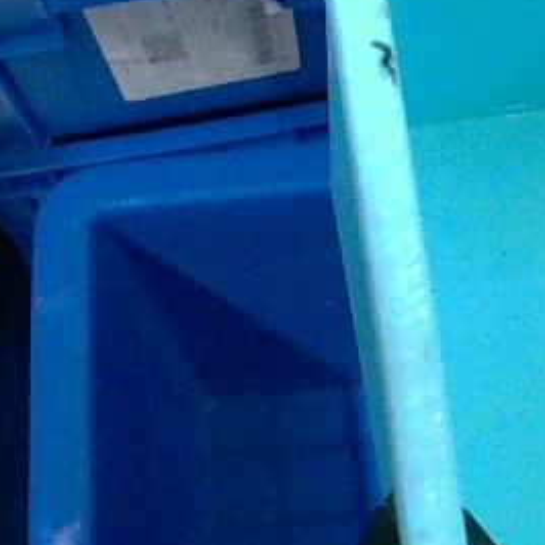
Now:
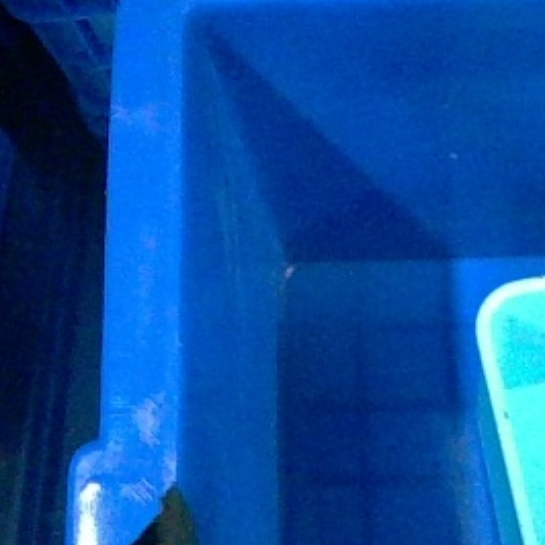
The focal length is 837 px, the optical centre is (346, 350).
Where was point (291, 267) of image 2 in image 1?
[214, 401]
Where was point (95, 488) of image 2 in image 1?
out of view
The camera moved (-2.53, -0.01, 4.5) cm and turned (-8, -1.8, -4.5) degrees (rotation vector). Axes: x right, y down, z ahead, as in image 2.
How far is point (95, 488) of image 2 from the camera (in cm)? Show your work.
Same point in image 1: out of view, so can't triangulate
Depth ≈ 16.6 cm
